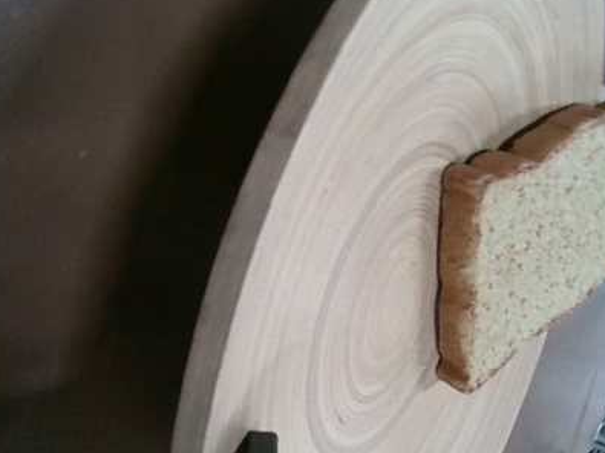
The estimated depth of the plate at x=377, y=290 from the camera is 0.22 metres.
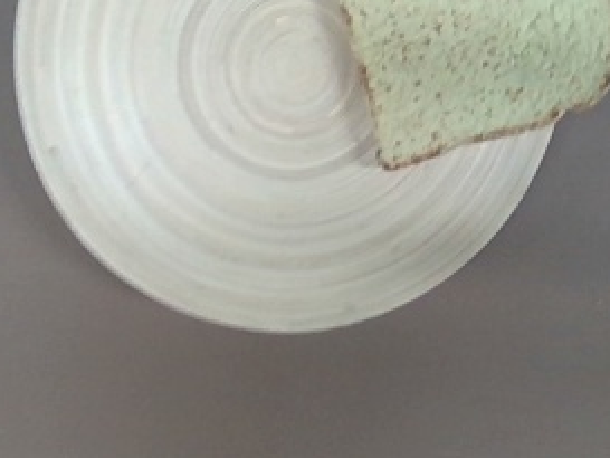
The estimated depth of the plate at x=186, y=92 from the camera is 0.50 metres.
